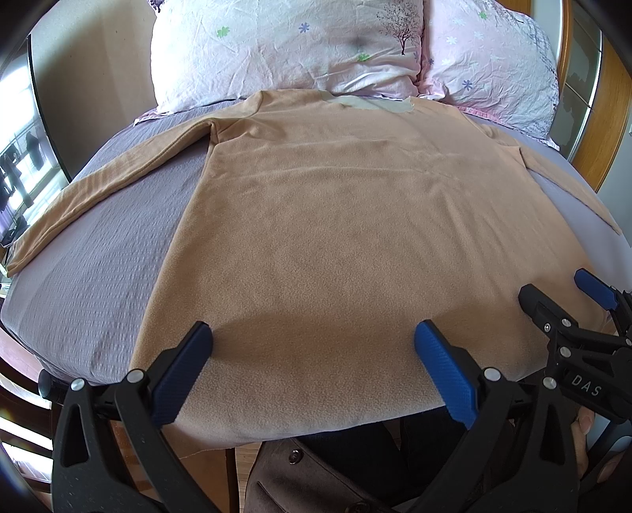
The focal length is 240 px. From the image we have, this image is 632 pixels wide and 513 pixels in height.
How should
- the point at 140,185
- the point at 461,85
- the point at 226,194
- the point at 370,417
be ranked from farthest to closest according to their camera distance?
the point at 461,85 > the point at 140,185 > the point at 226,194 > the point at 370,417

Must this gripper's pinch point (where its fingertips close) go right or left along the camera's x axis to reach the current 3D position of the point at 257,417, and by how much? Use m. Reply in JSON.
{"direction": "left", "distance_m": 0.024}

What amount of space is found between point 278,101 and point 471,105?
1.371 ft

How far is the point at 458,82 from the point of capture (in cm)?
32.2

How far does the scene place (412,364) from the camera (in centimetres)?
10.4

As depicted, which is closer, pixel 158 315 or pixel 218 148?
pixel 158 315

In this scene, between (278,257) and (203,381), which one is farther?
(278,257)

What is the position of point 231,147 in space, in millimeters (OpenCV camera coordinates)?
(-79, -112, 215)

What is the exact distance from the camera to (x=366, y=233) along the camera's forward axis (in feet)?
0.490

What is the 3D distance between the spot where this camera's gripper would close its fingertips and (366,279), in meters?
0.039

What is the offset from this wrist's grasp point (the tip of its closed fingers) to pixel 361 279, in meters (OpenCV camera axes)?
(0.028, -0.024, 0.000)

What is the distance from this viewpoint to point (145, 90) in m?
0.416

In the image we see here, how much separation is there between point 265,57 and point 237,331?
0.403 m

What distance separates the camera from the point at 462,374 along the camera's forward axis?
6.6 centimetres

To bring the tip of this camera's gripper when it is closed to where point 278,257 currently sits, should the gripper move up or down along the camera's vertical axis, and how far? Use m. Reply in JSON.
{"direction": "up", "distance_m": 0.036}

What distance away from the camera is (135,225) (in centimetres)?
16.6

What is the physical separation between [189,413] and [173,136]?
324 mm

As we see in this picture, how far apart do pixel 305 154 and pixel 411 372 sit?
0.190 metres

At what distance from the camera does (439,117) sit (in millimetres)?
306

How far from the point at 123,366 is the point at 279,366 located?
0.317 ft

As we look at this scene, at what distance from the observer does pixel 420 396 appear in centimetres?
9.5

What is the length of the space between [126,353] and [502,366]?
218 millimetres

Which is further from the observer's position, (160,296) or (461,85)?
(461,85)

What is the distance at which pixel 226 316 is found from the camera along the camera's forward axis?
0.387ft

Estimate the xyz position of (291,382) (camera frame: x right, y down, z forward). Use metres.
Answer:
(-0.009, 0.056, 0.100)

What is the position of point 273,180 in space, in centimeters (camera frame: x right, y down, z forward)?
(-2.9, -6.2, 18.2)

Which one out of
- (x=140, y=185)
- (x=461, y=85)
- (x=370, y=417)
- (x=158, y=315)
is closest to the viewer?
(x=370, y=417)
